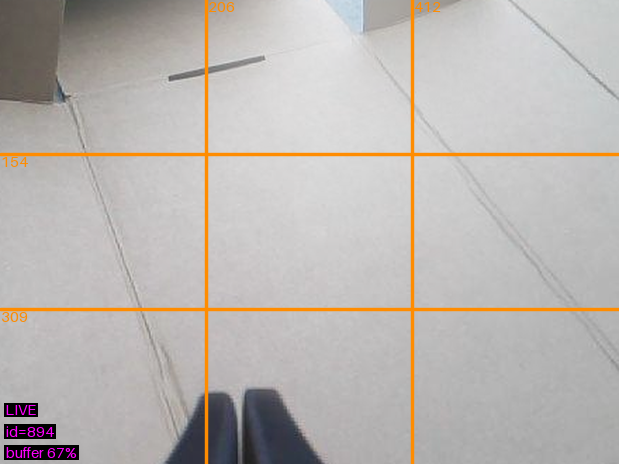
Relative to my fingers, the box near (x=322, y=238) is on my right.
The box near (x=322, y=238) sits 33 cm from the camera.
